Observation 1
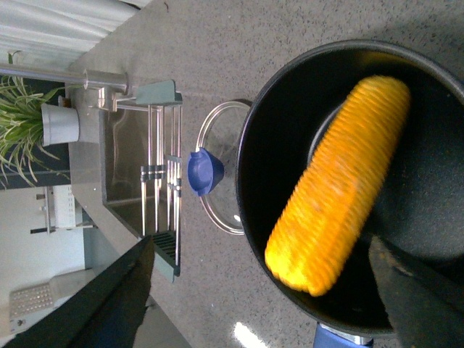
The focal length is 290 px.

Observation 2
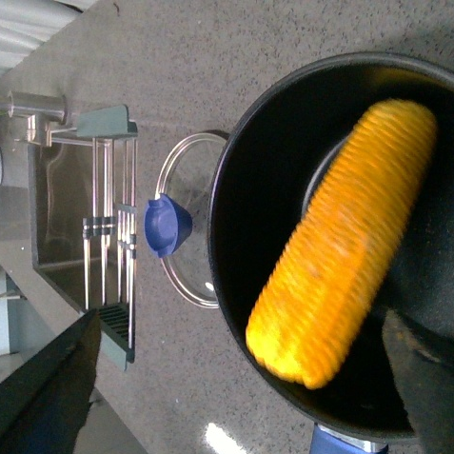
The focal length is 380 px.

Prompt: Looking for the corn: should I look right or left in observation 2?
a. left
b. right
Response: b.

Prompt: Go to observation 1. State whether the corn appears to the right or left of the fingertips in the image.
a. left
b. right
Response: b.

